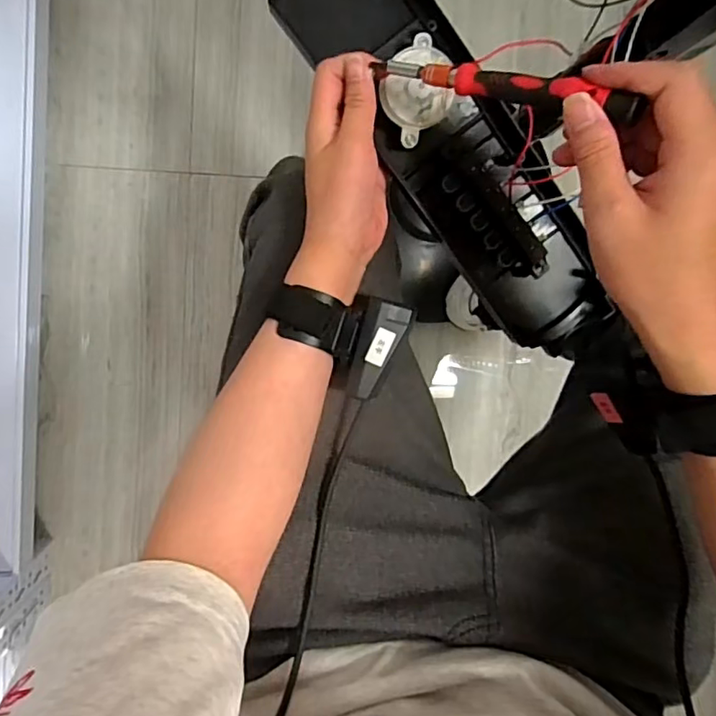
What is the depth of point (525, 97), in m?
0.301
